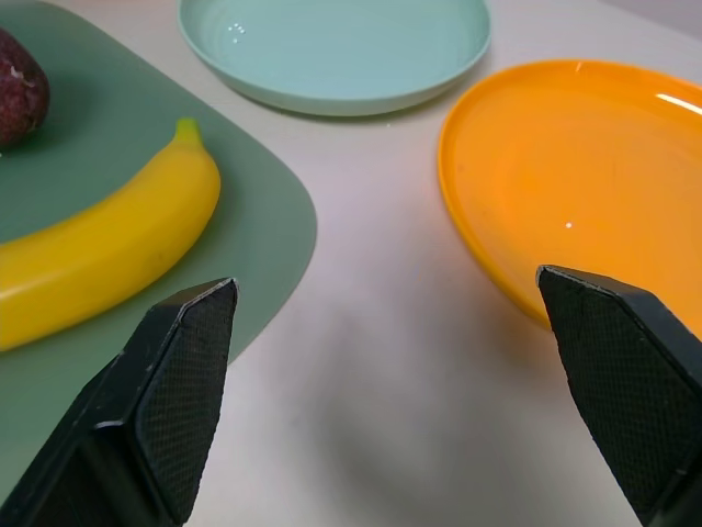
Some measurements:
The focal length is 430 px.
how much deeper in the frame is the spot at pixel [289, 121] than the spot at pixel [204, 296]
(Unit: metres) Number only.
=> 0.162
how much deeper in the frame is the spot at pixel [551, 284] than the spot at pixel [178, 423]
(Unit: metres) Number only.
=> 0.027
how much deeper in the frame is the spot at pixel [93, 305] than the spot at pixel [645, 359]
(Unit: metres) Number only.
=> 0.085
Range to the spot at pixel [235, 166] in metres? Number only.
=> 0.217
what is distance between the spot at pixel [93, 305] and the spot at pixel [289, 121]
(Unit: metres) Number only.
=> 0.143
